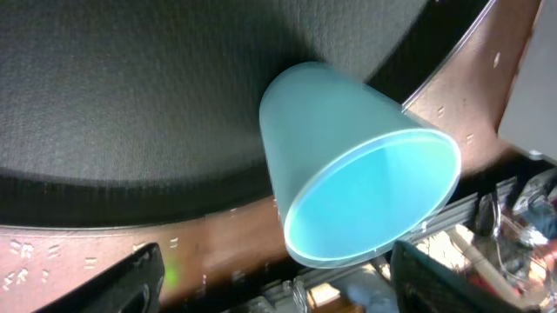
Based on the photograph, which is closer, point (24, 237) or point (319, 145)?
point (319, 145)

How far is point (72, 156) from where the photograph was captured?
14.9cm

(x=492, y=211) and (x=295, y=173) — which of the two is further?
(x=492, y=211)

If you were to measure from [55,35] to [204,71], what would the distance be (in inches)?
2.37

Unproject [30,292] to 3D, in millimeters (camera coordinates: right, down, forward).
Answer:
(-189, 103, 212)

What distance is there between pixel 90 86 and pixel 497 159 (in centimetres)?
35.5

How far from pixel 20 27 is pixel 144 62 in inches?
1.73

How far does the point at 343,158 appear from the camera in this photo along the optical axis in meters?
0.090

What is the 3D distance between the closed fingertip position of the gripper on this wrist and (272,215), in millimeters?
143

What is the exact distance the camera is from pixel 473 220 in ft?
1.193

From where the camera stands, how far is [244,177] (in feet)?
0.650

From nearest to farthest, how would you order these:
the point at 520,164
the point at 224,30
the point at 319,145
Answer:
the point at 319,145 → the point at 224,30 → the point at 520,164

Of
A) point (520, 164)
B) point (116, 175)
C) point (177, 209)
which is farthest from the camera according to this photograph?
point (520, 164)

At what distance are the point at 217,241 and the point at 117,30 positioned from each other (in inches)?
6.85

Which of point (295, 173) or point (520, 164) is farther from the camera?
point (520, 164)

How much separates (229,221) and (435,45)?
0.614ft

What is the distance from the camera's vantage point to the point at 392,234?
0.436 feet

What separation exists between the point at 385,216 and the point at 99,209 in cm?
16.6

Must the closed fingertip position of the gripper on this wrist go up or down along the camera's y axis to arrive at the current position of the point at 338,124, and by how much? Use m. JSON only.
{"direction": "up", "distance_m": 0.045}

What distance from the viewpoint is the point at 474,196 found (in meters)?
0.326

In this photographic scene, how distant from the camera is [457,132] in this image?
24.2 cm

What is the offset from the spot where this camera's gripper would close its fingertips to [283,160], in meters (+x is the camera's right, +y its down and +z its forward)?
(0.003, -0.032, 0.017)

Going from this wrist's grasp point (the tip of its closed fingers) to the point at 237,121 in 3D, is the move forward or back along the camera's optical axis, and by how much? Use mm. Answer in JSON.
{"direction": "forward", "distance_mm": 71}

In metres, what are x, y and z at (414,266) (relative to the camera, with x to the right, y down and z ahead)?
(0.038, 0.031, 0.079)

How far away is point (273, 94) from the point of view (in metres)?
0.147

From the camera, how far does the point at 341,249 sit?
13.3cm

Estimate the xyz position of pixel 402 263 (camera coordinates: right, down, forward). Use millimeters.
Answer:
(38, 33, 87)
